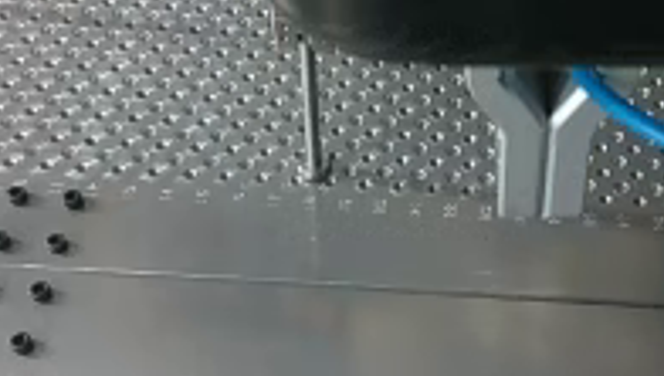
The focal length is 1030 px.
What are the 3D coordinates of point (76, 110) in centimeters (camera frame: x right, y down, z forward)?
(-15.1, -4.7, 63.7)

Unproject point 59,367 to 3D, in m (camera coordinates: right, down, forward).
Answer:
(-0.131, 0.087, 0.529)

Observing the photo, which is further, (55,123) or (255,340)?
(55,123)

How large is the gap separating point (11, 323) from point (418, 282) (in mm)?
205

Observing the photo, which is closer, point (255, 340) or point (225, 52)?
point (255, 340)

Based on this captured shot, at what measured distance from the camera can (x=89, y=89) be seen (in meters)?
0.648

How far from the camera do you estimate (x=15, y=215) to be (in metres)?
0.589

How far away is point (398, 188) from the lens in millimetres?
595

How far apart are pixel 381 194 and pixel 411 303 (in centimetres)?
7.5

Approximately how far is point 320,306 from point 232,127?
139 mm

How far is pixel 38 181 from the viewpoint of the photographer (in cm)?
60.4

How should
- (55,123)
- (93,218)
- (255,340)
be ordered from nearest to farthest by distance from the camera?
1. (255,340)
2. (93,218)
3. (55,123)

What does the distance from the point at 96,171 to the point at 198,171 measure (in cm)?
5.6

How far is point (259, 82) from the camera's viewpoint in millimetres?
650

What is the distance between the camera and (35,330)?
1.782 feet

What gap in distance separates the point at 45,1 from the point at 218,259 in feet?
0.799

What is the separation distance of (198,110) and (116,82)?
5.6cm

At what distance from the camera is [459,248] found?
56.7 centimetres

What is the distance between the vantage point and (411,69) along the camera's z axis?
2.152 ft

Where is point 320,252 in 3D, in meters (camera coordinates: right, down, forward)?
(-0.006, 0.035, 0.567)

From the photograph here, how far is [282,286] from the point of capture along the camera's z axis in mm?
554

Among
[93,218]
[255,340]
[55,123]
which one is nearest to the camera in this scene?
[255,340]
